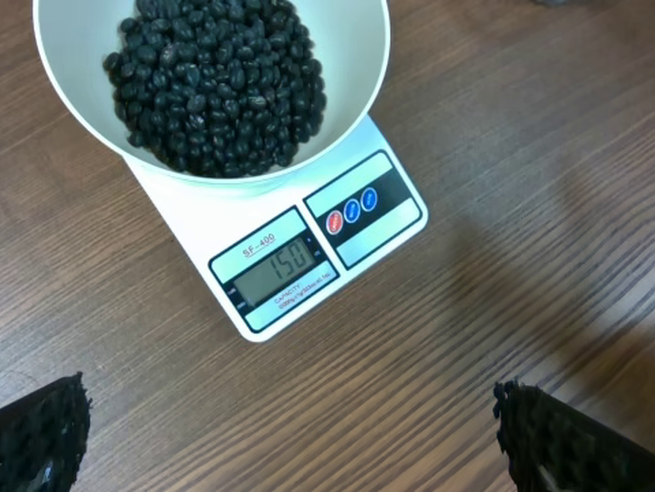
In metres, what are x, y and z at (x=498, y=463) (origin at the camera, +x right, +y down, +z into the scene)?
(0.120, 0.153, 0.314)

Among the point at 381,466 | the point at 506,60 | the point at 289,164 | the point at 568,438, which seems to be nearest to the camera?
the point at 568,438

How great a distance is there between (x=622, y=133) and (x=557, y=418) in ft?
1.233

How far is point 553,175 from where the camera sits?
13.98 inches

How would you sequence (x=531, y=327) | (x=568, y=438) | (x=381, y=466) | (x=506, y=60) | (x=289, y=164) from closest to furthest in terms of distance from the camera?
1. (x=568, y=438)
2. (x=289, y=164)
3. (x=381, y=466)
4. (x=531, y=327)
5. (x=506, y=60)

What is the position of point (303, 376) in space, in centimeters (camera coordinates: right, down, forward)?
(-1.6, 8.7, 29.4)

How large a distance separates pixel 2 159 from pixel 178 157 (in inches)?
5.01

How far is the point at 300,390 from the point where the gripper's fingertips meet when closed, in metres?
0.207

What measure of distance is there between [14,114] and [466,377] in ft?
1.162

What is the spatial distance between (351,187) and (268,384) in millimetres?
141

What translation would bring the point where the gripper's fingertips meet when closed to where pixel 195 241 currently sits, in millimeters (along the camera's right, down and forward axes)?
(-75, -37, 173)

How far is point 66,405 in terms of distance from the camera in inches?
3.28

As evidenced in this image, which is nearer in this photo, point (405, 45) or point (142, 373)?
point (142, 373)

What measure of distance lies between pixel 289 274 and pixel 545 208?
0.208m

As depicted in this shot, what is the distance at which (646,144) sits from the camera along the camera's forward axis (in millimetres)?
378

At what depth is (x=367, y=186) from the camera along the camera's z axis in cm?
29.9

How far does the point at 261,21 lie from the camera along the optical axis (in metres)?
0.265

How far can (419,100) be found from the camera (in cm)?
33.9

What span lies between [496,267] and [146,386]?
0.843ft

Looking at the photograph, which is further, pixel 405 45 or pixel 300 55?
pixel 405 45

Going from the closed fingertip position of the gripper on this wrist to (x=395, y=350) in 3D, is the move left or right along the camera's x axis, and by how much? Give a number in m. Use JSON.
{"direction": "right", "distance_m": 0.052}

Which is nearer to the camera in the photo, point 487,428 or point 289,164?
point 289,164

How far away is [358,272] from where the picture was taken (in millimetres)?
296

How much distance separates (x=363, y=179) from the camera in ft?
0.980

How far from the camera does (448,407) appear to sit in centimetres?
31.2

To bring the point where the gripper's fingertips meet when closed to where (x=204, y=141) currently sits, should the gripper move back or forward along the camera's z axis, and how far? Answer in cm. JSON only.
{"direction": "forward", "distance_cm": 15.2}

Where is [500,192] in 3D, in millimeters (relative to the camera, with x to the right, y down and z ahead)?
(131, -41, 343)
